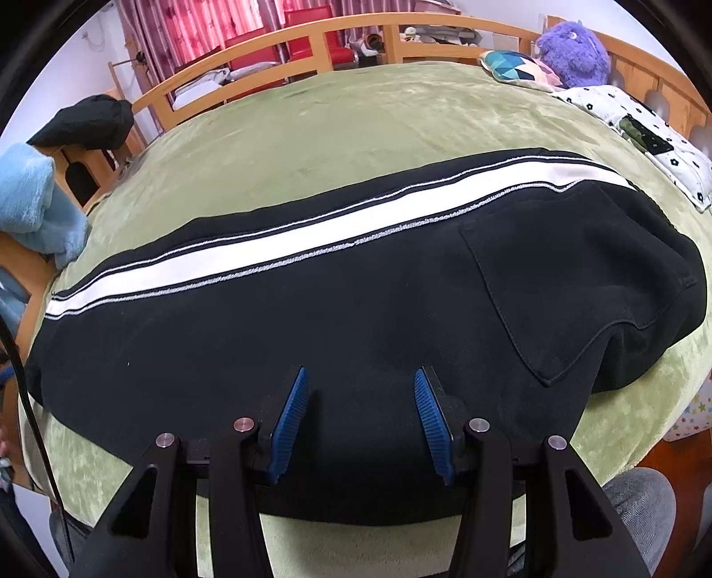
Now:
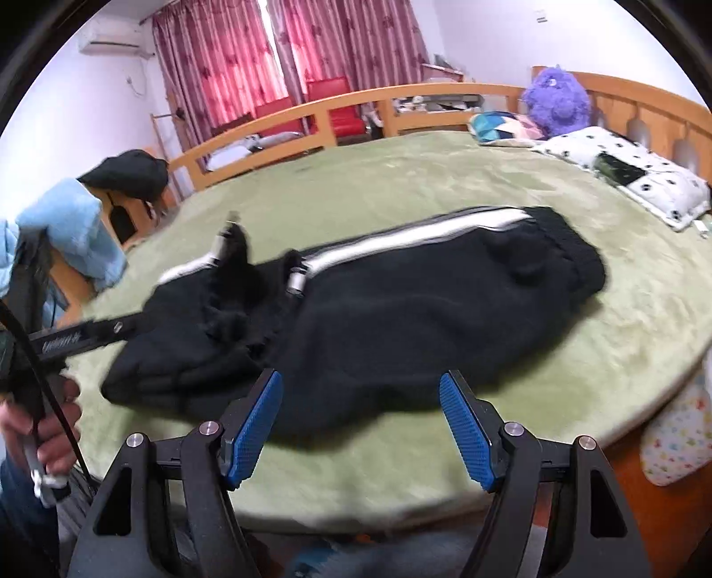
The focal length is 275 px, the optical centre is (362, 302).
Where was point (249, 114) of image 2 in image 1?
[219, 47]
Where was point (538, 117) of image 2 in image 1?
[554, 64]
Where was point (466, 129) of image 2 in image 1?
[476, 64]
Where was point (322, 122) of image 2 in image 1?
[318, 45]
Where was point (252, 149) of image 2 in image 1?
[223, 83]
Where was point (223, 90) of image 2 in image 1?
[189, 27]
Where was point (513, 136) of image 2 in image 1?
[533, 78]
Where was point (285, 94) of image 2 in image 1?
[260, 25]
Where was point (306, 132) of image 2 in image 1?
[282, 61]
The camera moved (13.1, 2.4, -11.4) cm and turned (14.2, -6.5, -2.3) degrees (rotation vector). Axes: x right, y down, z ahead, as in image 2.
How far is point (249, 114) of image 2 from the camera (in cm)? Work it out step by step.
In image 1: (219, 47)
Lens distortion: too large to triangulate
Depth ≈ 187.9 cm
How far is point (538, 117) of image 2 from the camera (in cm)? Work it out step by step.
In image 1: (554, 64)
Lens distortion: too large to triangulate
Depth ≈ 81.7 cm
